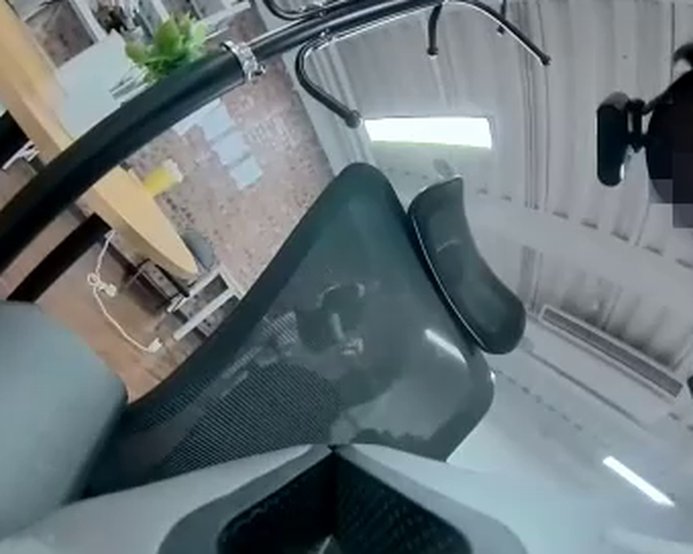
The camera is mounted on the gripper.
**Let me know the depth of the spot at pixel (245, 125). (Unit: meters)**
2.599 m from the camera.

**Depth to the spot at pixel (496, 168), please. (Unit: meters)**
2.325 m, roughly.

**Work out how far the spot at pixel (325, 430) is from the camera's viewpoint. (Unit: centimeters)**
35.1 cm from the camera.

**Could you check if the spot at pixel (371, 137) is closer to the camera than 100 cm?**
No

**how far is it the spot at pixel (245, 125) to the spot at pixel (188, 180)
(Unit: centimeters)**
The distance is about 73.7 cm.

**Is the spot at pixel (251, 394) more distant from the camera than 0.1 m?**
Yes

